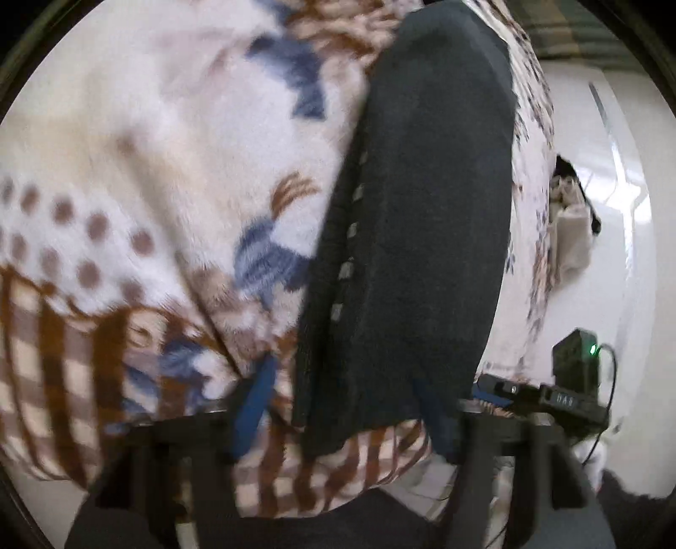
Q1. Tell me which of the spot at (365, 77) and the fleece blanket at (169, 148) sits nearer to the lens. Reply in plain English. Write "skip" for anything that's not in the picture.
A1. The fleece blanket at (169, 148), by the look of it.

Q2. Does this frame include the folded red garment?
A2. No

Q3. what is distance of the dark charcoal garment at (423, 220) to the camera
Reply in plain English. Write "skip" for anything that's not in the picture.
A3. The dark charcoal garment at (423, 220) sits about 15.2 cm away.

